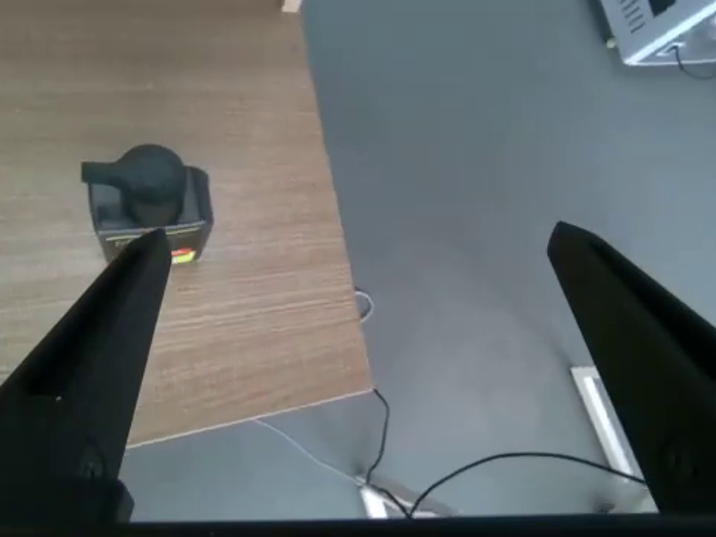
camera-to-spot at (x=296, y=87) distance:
41.8 cm
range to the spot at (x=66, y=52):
34.3 cm
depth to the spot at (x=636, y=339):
9.5 cm
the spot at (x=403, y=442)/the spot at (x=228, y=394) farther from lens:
the spot at (x=403, y=442)
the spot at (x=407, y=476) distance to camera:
113.4 cm
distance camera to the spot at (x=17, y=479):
6.0 cm
